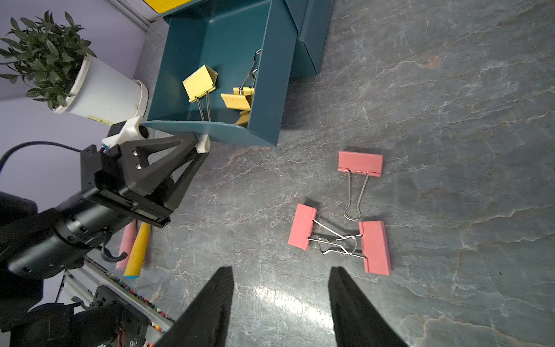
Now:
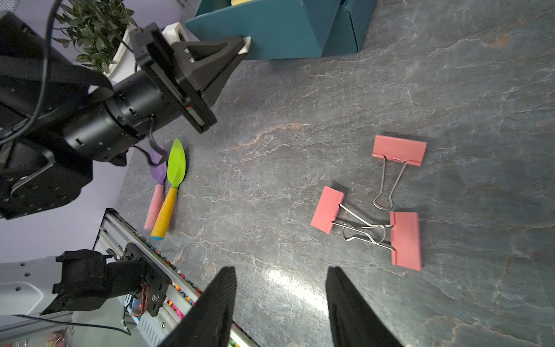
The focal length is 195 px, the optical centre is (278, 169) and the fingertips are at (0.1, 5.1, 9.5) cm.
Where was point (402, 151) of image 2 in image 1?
[363, 164]
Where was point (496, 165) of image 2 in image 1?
[441, 170]
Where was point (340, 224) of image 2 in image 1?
[315, 239]
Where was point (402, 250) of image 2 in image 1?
[372, 257]
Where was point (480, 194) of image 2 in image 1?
[431, 197]
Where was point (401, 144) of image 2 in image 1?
[362, 158]
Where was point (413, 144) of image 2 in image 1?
[371, 157]
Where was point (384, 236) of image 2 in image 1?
[355, 245]
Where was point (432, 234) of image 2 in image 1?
[397, 238]
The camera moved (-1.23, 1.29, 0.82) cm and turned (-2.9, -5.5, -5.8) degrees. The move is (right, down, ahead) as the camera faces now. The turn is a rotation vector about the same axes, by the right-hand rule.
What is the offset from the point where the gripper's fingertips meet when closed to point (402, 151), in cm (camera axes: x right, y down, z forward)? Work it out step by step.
Match in image 1: (363, 164)
Lens distortion: small
Without the rotation = (363, 164) rotated by (2.9, 5.5, 5.8) degrees = (387, 164)
Parallax in x = 387 - 402 = -15 px
Pixels from centre = 387 - 278 = 109 px
Depth = (focal length * move right - pixels from centre * move ahead) / parallax = (195 * (-1.23) - 109 * 0.82) / (-15) = (-239.85 - 89.38) / (-15) = -329.23 / (-15) = 21.9 cm
Right of the camera: about 13.9 cm
Down from the camera: about -1.8 cm
From the fingertips = (right, down, depth) - fingertips = (13.9, -1.8, 21.9) - (0.1, 5.1, 9.5) = (13.8, -6.9, 12.4) cm
Between the fingers? no
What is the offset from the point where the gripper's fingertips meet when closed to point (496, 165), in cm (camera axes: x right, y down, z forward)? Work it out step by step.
Match in image 1: (441, 170)
Lens distortion: small
Without the rotation = (441, 170) rotated by (2.9, 5.5, 5.8) degrees = (475, 179)
Parallax in x = 475 - 496 = -21 px
Pixels from centre = 475 - 278 = 197 px
Depth = (focal length * move right - pixels from centre * move ahead) / parallax = (195 * (-1.23) - 197 * 0.82) / (-21) = (-239.85 - 161.54) / (-21) = -401.39 / (-21) = 19.1 cm
Right of the camera = (x - centre x) * depth / focal length = (496 - 278) * 19.1 / 195 = 21.4 cm
Down from the camera = (y - centre y) * depth / focal length = (165 - 169) * 19.1 / 195 = -0.4 cm
From the fingertips = (right, down, depth) - fingertips = (21.4, -0.4, 19.1) - (0.1, 5.1, 9.5) = (21.3, -5.5, 9.6) cm
Between the fingers? no
